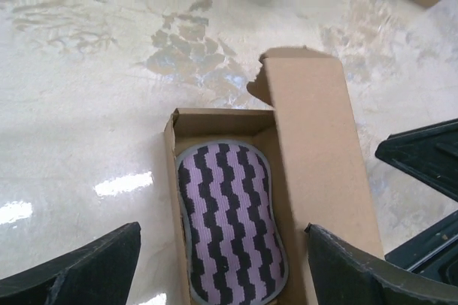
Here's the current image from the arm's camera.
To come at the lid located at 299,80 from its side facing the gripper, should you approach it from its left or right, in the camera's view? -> Left.
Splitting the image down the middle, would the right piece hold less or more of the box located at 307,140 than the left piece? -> More.
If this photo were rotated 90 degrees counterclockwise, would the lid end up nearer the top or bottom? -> Top.
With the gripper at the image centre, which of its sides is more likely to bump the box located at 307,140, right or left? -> Right.
